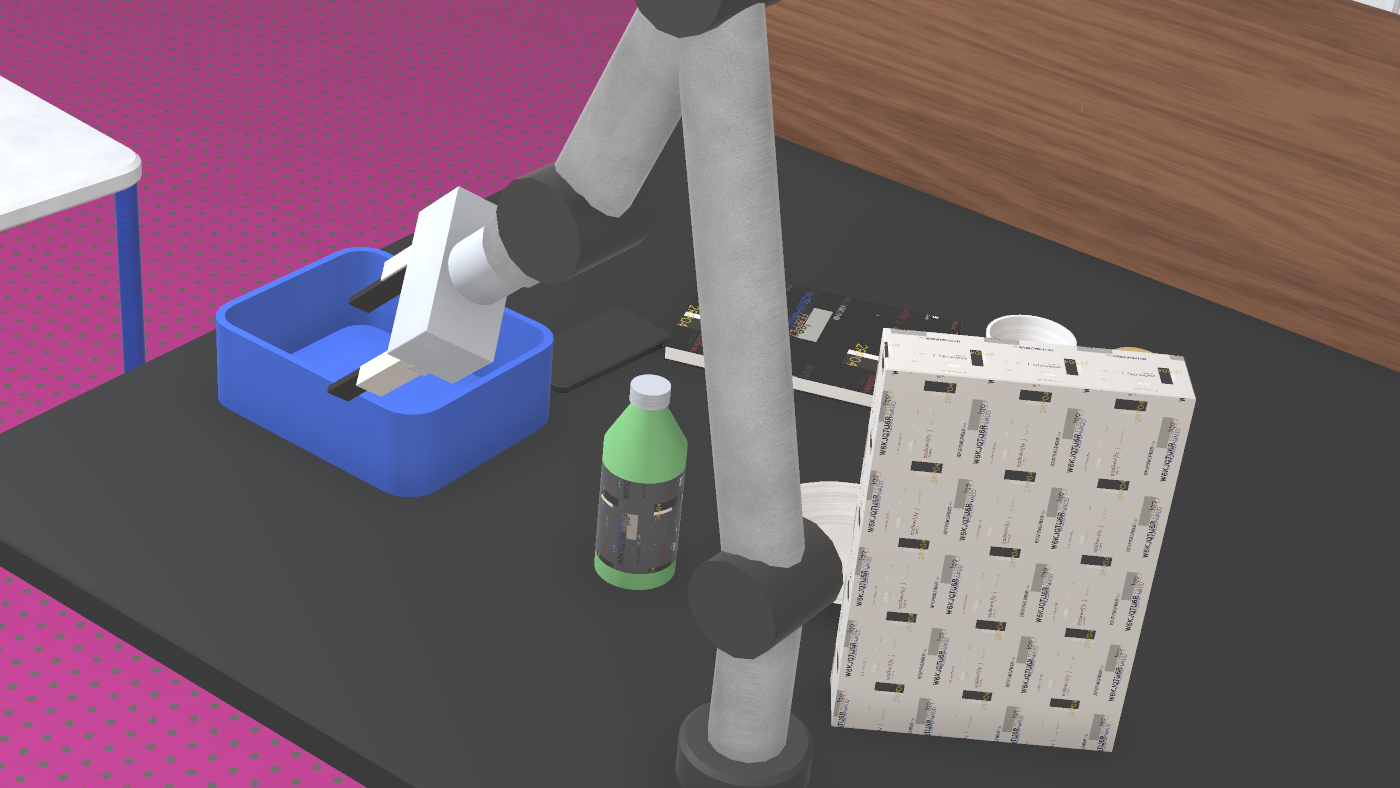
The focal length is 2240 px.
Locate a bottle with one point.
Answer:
(641, 490)

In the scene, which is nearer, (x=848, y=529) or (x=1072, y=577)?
(x=1072, y=577)

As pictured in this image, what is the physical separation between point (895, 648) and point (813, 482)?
29.1cm

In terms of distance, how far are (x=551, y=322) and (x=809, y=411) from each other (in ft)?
0.86

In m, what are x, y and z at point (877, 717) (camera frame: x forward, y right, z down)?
(1.587, 0.126, 0.229)

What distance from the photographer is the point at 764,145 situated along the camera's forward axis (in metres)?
1.32

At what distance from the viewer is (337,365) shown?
1947mm

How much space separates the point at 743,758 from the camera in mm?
1498

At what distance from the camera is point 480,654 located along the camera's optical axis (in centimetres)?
162.8

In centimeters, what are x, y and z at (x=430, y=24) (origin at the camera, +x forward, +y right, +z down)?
(429.0, -51.6, -70.8)

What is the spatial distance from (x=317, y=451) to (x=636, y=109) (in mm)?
605

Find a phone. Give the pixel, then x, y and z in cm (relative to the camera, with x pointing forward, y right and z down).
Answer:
[601, 348], at (200.1, -8.8, -4.1)

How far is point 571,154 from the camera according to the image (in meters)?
1.38

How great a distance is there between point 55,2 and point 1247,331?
278.8cm

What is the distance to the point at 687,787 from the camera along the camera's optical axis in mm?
1512

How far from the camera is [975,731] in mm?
1591

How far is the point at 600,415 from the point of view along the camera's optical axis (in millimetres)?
1921

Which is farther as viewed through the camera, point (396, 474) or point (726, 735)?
point (396, 474)

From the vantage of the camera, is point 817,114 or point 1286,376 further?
point 817,114
